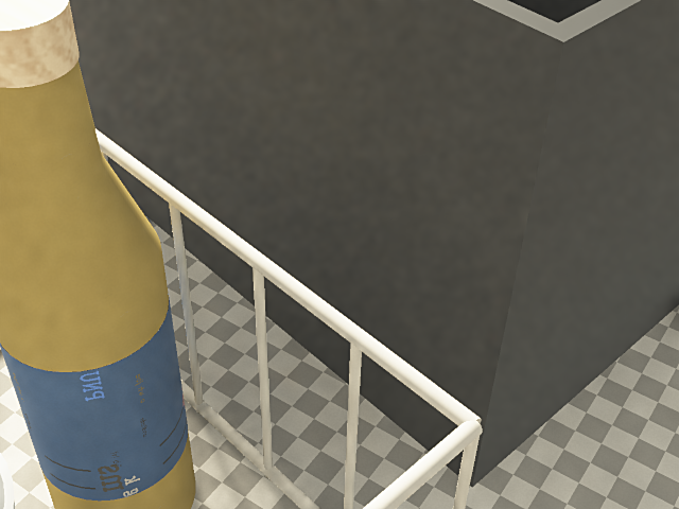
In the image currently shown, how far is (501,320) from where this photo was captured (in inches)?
13.31

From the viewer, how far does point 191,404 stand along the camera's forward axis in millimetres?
433

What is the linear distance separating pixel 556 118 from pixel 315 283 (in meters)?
0.17

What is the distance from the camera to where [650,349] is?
0.47 metres

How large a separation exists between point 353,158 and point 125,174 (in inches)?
8.60

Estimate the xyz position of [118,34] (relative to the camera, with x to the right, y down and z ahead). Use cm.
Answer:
(-11.1, -11.0, 46.2)

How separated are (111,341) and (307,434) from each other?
0.494 ft

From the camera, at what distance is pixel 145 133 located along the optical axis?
490 mm

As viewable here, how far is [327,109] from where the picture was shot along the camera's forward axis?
1.177ft

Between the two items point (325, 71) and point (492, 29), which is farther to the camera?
point (325, 71)

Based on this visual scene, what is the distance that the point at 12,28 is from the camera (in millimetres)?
237

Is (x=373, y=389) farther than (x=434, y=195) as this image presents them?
Yes

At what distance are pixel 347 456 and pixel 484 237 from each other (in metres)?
0.10

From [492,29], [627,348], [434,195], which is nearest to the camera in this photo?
[492,29]

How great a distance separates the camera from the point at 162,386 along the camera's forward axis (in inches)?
13.13

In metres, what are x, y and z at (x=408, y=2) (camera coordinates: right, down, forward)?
(0.023, -0.082, 0.299)

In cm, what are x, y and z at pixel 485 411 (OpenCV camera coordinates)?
(5.9, 6.4, 37.3)

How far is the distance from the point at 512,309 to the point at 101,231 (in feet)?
0.49

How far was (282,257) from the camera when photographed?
440 mm

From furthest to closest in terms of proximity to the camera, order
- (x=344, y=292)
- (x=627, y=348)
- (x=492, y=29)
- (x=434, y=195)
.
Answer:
(x=627, y=348)
(x=344, y=292)
(x=434, y=195)
(x=492, y=29)

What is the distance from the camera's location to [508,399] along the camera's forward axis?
1.251 feet

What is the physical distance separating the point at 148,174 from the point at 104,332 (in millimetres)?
82

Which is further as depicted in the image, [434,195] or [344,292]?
[344,292]
